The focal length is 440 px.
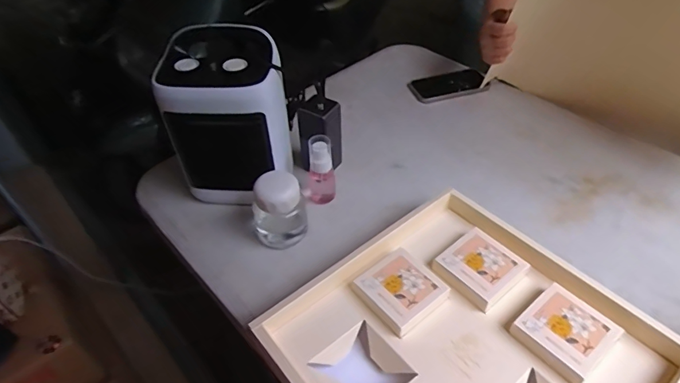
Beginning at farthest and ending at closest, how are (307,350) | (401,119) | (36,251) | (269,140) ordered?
(36,251), (401,119), (269,140), (307,350)

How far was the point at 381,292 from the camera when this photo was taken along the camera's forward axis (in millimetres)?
536

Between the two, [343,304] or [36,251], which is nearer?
[343,304]

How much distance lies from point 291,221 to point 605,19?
766 millimetres

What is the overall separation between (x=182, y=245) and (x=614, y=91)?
0.979 meters

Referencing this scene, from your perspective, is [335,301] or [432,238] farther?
[432,238]

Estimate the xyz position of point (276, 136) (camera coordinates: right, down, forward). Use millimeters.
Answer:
(-92, -81, 645)

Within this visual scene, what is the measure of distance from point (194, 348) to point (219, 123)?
931 millimetres

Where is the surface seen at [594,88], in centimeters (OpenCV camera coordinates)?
(58.1, -23.5, 100.8)

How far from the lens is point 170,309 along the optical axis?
1332mm

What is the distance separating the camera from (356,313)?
0.534 meters

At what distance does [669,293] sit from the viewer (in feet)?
1.932

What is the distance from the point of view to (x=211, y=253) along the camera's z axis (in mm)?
658

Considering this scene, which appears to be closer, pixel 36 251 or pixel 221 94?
pixel 221 94

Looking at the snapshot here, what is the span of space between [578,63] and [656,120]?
9.59 inches

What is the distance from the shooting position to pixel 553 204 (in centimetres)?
70.9

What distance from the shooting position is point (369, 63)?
3.329ft

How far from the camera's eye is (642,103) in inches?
39.76

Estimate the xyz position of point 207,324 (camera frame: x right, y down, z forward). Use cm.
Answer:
(-39.5, 39.6, 132.0)

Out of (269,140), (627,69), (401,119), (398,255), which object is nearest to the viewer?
(398,255)

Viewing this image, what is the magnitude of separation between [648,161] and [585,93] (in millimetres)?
296

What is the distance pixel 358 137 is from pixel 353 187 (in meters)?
0.107

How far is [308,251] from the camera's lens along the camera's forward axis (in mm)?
670
